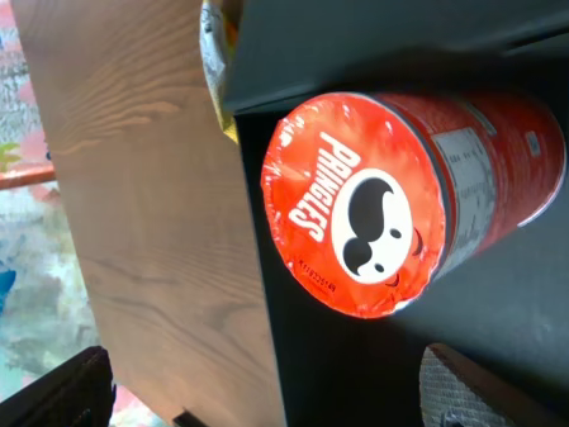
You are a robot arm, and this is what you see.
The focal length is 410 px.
Input: I need the width of the red can at (406, 176). Use meters. Return JSON.
Output: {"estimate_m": 0.059}
Input: how long is the thing, the red can at (406, 176)
Use meters. Return JSON.
Output: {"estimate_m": 0.107}
